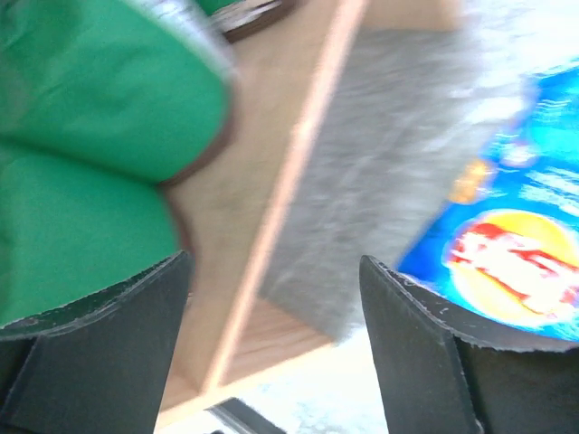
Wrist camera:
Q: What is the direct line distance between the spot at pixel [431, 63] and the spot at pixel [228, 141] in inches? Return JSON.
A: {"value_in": 11.0}
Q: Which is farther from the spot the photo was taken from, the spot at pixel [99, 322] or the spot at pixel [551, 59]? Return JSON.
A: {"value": "spot at pixel [551, 59]"}
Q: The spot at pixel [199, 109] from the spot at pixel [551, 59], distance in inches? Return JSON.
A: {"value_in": 13.6}
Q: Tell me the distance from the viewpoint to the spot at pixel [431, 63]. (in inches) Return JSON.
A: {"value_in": 15.5}
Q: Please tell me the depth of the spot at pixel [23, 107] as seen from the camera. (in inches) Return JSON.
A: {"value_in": 5.8}
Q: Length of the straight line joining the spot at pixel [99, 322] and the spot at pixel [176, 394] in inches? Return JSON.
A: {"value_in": 6.6}
